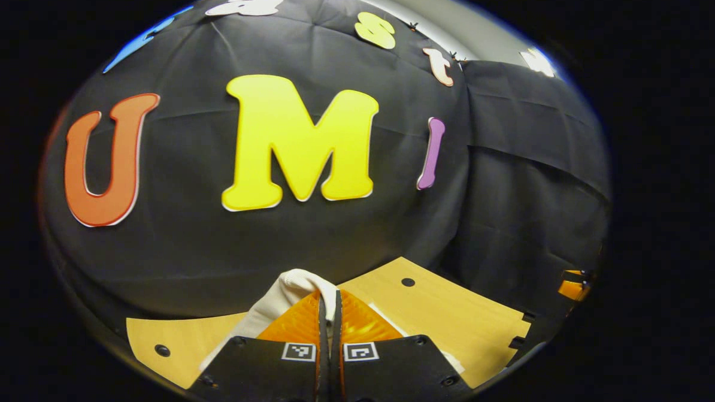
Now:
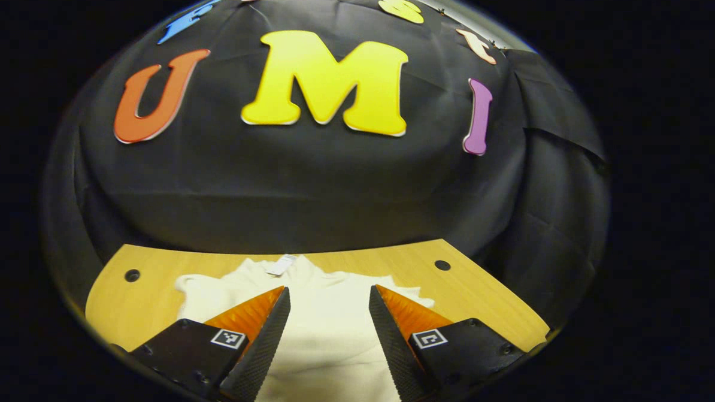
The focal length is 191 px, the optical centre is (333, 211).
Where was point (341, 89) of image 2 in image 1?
[318, 160]
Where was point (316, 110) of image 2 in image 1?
[297, 188]
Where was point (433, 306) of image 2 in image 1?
[413, 319]
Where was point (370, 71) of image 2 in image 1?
[345, 133]
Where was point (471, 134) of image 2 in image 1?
[424, 173]
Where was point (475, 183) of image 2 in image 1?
[426, 210]
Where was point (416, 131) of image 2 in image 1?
[380, 185]
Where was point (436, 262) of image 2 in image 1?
[402, 281]
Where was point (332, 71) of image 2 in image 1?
[309, 138]
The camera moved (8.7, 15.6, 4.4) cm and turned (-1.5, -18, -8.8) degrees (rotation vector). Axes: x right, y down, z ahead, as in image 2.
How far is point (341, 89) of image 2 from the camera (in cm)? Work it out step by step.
In image 1: (318, 160)
Lens distortion: too large to triangulate
Depth ~ 31.2 cm
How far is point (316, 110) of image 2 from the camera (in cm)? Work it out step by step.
In image 1: (297, 188)
Lens distortion: too large to triangulate
Depth ~ 32.5 cm
